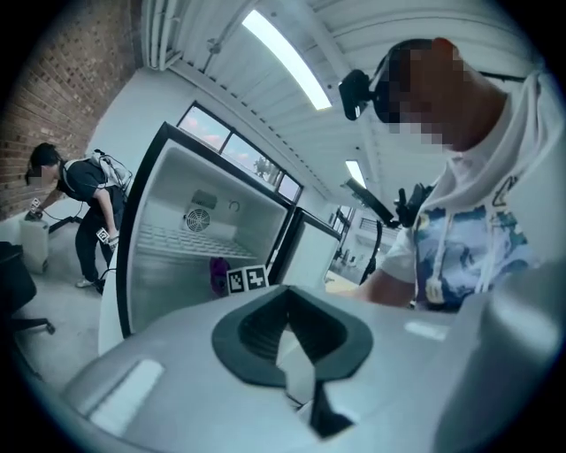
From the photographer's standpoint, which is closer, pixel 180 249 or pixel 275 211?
pixel 180 249

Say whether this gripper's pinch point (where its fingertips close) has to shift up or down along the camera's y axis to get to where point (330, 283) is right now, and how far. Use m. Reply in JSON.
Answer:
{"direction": "down", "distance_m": 0.656}

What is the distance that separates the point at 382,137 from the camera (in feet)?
4.695

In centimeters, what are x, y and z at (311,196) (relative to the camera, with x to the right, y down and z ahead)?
(82.8, -77.7, 407.4)

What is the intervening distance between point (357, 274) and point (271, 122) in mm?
4535

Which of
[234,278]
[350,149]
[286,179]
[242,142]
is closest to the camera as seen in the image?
[234,278]

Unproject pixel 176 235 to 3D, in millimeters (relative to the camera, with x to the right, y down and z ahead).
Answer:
(-298, 39, 305)

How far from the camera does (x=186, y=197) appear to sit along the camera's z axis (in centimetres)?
34.7

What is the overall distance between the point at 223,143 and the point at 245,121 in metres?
0.585

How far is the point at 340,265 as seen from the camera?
4.038 metres

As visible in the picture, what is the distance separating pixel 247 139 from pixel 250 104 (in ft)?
2.456

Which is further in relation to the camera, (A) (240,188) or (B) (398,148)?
(B) (398,148)

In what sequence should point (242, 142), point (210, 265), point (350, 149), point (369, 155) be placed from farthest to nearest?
point (242, 142) > point (350, 149) > point (369, 155) > point (210, 265)

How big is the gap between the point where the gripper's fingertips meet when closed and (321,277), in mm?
604

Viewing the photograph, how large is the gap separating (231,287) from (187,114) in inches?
110.12

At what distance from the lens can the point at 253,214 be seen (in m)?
0.492

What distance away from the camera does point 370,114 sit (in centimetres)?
120.0

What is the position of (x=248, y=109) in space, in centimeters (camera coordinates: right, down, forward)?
(-67.4, -204.4, 195.0)

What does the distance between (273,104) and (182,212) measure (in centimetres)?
227.4

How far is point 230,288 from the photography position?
29.9 centimetres

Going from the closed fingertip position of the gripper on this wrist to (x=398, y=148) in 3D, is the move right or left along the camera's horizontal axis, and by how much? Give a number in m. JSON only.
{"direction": "right", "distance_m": 1.629}

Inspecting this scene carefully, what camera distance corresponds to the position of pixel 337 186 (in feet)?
12.088

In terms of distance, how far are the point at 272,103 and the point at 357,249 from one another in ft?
14.009

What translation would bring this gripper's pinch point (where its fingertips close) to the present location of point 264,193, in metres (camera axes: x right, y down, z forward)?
(-0.061, -0.127, 0.228)

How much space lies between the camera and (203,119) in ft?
5.927

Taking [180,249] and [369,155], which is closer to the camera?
[180,249]

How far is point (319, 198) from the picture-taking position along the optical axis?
169.25 inches
